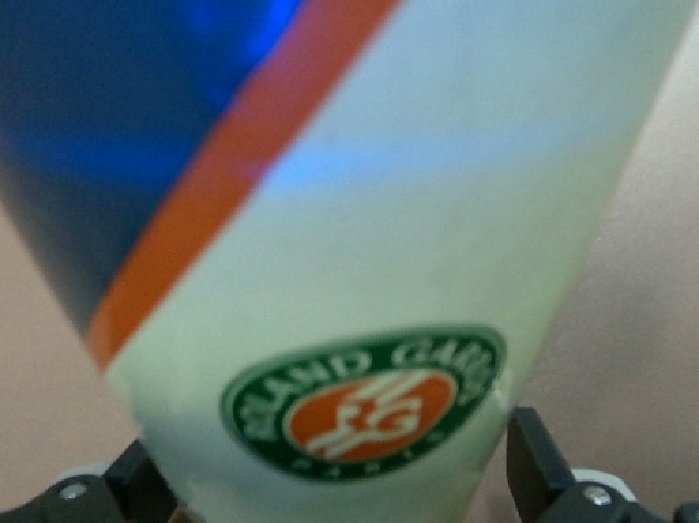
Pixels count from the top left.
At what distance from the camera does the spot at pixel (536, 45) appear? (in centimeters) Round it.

approximately 10 cm

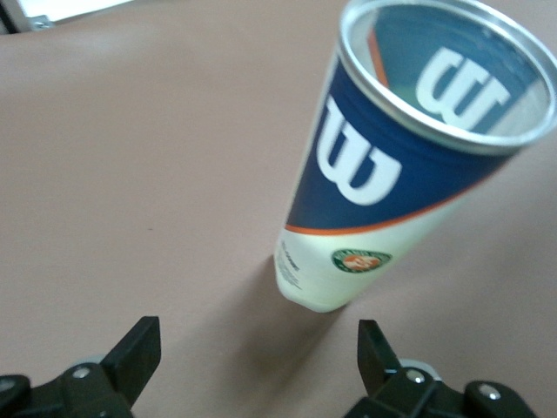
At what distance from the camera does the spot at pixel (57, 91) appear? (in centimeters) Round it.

approximately 35 cm

